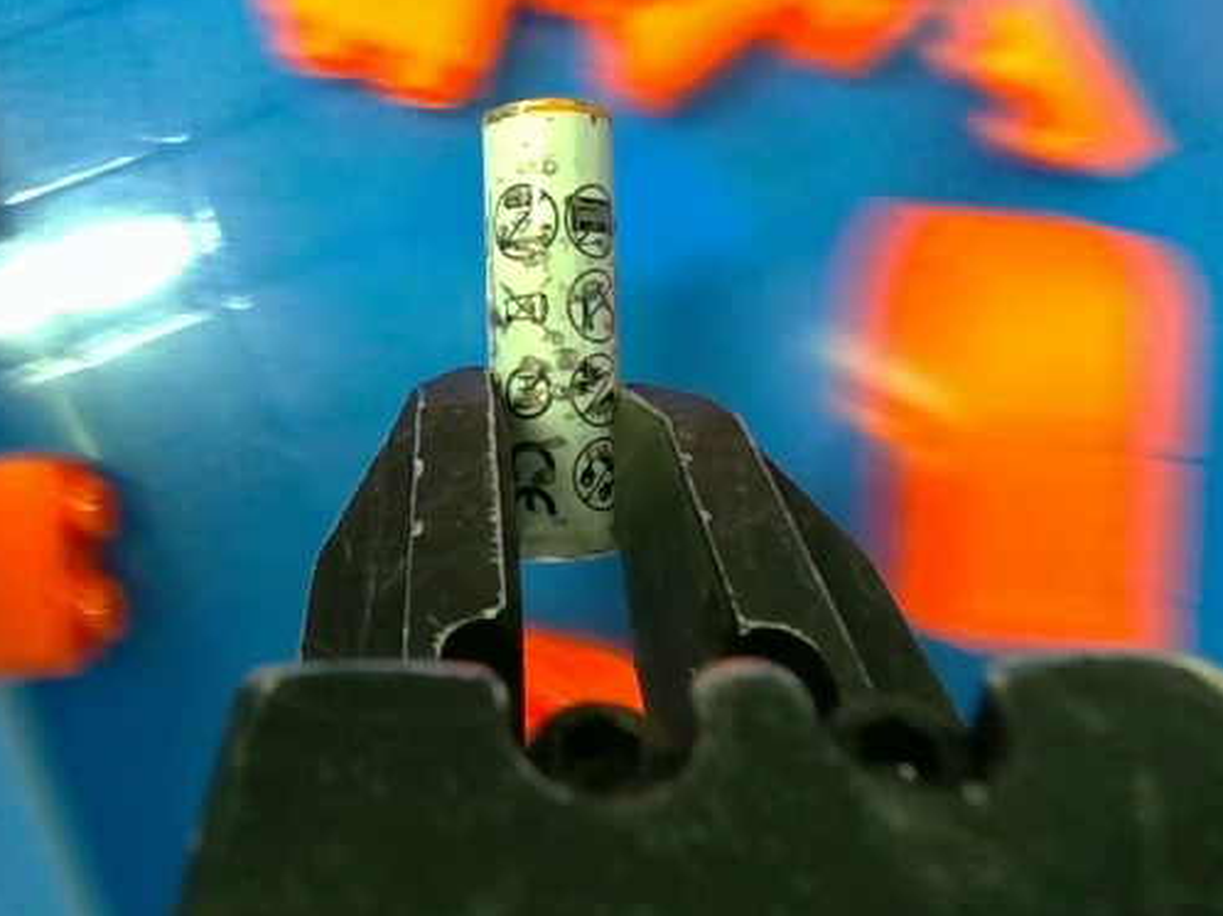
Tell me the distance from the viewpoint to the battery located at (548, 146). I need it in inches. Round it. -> About 4 in.
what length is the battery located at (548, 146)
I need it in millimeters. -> About 52 mm.
